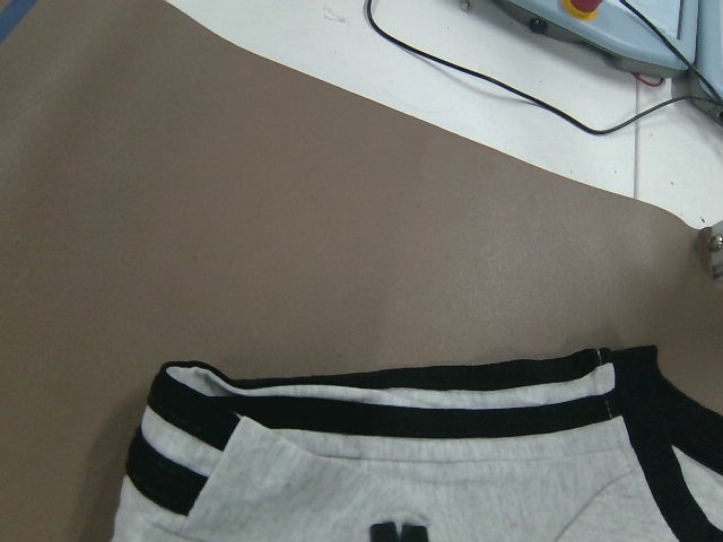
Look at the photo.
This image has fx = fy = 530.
> need distance the point at x=193, y=86 to the point at x=336, y=27
(in inches)
8.8 inches.
> Okay, the point at x=336, y=27 versus the point at x=294, y=159: which one's closer to the camera?
The point at x=294, y=159.
> Range to the point at x=490, y=433 (inches)?
8.4 inches.
> Tell me the distance between the camera and the point at x=193, y=86. (in inches)
9.8 inches.
> Can you tell how far the point at x=444, y=478 is from the camera (inches)?
8.0 inches.
